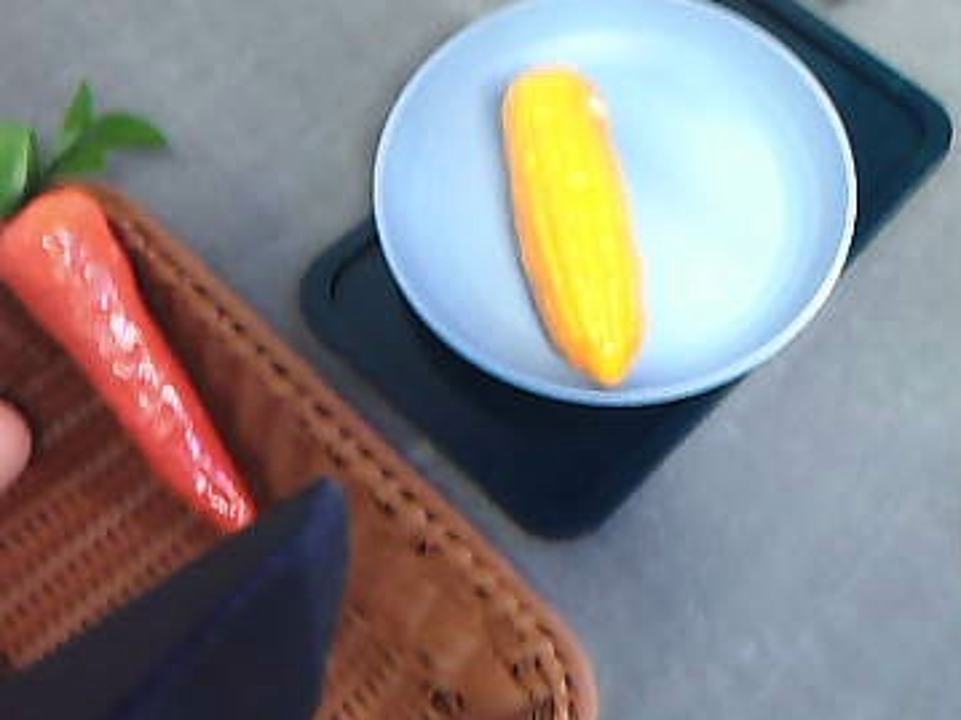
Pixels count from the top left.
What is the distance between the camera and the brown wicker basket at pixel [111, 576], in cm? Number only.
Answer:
44.0
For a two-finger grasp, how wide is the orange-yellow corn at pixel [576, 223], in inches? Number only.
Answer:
1.9
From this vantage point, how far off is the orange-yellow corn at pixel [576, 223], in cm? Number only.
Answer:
49.1
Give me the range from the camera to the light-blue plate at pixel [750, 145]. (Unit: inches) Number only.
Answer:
21.8
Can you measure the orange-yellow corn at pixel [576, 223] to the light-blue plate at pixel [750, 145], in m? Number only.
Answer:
0.103
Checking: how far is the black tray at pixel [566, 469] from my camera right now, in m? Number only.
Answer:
0.474
